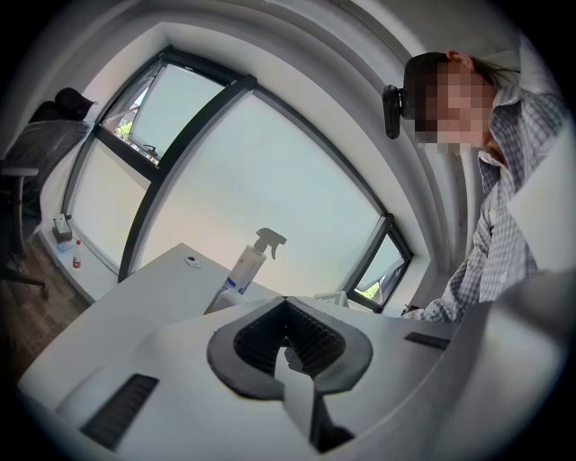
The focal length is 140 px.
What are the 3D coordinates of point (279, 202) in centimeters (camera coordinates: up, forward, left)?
(19.3, 90.4, 5.1)

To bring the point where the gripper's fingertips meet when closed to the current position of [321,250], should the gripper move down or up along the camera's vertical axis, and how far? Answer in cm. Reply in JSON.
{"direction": "down", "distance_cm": 11.2}

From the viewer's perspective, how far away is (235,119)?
70.3 centimetres

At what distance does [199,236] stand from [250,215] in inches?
14.05

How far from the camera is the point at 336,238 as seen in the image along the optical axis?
1.110 metres

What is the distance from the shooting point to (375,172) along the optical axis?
842 millimetres

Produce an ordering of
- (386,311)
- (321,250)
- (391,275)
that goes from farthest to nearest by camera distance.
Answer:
1. (391,275)
2. (386,311)
3. (321,250)

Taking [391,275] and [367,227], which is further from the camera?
[391,275]

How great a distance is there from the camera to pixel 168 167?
0.565m

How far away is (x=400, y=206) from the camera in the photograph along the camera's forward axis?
3.155 ft

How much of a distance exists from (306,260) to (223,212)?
70.2cm

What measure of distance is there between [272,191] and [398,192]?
3.094ft

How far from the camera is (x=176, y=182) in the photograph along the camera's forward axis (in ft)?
2.184

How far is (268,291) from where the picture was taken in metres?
0.614

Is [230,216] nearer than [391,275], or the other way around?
[230,216]

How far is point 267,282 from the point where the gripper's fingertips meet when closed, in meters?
0.958

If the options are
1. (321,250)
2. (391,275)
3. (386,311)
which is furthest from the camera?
(391,275)

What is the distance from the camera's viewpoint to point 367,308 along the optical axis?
1436mm

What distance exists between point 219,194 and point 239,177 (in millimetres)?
163

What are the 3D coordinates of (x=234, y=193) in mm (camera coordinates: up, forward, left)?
(234, 800, 328)

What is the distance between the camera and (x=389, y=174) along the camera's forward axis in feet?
2.506

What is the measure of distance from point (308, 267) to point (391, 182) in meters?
0.914

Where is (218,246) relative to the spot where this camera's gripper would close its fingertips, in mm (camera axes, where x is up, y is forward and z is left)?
(-49, 716, 455)

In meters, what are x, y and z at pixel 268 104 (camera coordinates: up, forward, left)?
(0.868, 0.735, 0.127)

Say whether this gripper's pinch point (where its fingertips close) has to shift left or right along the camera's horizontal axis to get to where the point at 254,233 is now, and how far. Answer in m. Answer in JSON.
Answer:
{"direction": "left", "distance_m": 0.226}

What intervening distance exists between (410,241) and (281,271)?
5.090ft
